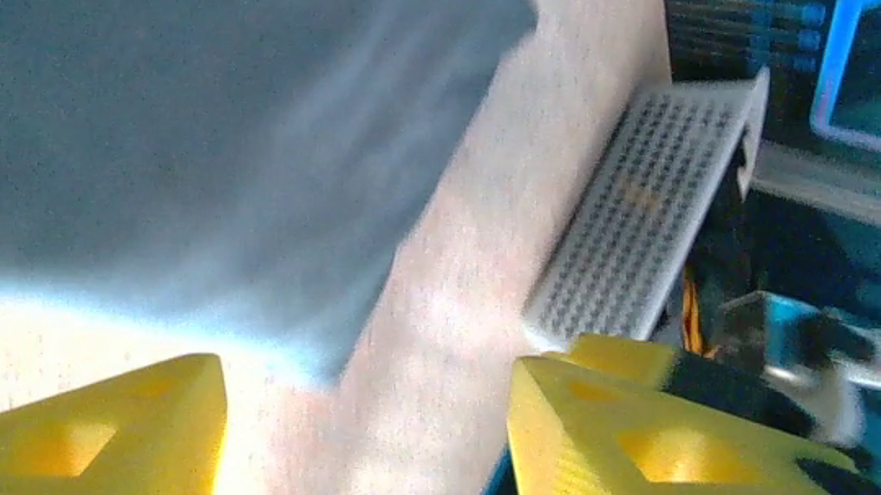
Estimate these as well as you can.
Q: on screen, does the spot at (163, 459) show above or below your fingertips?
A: below
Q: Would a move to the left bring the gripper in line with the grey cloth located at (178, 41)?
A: yes
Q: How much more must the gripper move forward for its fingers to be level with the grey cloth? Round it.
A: 12 cm
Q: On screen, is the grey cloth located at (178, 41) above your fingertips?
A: yes
